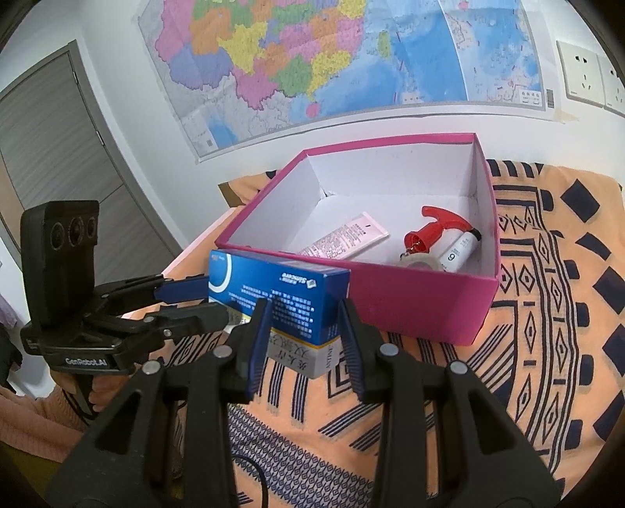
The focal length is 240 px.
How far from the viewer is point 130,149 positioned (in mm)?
1049

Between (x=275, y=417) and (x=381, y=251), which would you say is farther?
(x=381, y=251)

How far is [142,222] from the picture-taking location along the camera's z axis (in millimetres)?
1215

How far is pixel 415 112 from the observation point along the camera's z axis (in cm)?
29.9

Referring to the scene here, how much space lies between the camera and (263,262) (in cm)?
13.5

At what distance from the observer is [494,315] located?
0.175m

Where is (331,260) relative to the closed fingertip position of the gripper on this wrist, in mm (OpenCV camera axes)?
(20, -25, 48)

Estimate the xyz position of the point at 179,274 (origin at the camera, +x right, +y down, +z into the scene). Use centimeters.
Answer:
(-26.3, 6.3, 46.4)

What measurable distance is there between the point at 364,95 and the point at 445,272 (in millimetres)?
327

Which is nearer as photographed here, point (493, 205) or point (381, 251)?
point (493, 205)

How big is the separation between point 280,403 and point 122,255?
139.2 cm

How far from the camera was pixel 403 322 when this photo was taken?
194 mm

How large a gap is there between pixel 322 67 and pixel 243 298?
0.384m

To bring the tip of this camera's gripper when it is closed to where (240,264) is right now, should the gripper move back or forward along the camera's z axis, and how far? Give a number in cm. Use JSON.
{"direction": "forward", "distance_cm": 1.9}

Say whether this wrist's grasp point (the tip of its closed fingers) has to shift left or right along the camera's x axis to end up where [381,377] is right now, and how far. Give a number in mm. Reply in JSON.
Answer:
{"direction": "right", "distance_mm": 25}

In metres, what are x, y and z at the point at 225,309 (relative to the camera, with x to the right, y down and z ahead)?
(-0.047, 0.039, 0.137)

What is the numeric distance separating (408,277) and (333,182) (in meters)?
0.309

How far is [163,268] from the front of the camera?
135.7 cm

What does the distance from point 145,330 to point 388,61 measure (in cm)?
41.6

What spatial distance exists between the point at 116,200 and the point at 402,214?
1443 millimetres

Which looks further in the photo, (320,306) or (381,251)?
(381,251)

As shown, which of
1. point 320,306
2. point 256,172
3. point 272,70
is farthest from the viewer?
point 256,172

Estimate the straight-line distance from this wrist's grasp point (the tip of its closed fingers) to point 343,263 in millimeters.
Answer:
57

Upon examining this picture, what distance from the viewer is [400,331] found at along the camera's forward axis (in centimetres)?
20.8

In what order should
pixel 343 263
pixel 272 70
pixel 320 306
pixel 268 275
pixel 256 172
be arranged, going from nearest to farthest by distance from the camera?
pixel 320 306 → pixel 268 275 → pixel 343 263 → pixel 272 70 → pixel 256 172

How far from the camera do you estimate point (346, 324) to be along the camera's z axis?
0.314ft

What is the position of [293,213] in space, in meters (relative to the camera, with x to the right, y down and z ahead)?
(-0.016, -0.052, 0.396)
